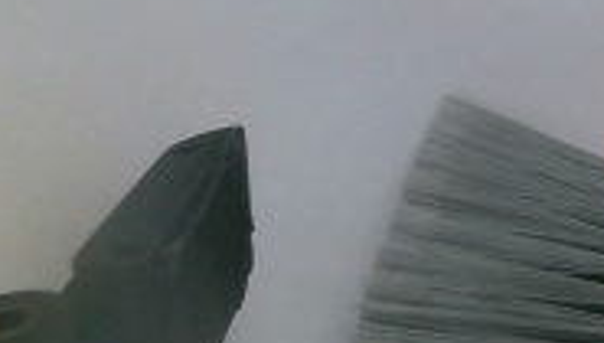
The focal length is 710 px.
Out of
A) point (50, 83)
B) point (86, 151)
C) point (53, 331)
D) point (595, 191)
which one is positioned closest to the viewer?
point (53, 331)

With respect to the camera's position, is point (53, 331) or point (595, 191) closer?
point (53, 331)

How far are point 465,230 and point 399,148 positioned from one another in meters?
0.038

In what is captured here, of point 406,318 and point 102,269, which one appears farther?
point 406,318

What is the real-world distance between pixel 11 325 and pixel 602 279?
0.466ft

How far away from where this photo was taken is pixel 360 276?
0.588 ft

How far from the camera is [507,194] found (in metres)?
0.193

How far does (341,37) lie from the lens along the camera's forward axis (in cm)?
26.0

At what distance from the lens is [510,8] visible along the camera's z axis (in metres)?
0.264

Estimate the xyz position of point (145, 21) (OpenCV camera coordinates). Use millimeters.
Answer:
(-60, -59, 283)

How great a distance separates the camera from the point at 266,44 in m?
0.263

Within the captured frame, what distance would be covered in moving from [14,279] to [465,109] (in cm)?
13.6

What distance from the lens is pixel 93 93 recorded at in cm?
25.0

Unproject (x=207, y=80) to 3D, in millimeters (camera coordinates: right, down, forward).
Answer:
(-32, -32, 249)

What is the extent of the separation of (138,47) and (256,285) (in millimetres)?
124

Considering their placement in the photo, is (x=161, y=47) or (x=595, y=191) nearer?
(x=595, y=191)

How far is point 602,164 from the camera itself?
0.196 m

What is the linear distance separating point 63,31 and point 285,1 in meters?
0.086

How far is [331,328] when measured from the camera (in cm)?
16.9

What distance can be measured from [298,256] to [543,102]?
0.096m

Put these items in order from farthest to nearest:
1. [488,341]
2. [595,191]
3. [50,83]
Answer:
[50,83] > [595,191] > [488,341]

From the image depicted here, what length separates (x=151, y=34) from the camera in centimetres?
27.6

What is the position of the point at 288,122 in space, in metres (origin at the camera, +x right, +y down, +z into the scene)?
(-0.003, -0.016, 0.227)
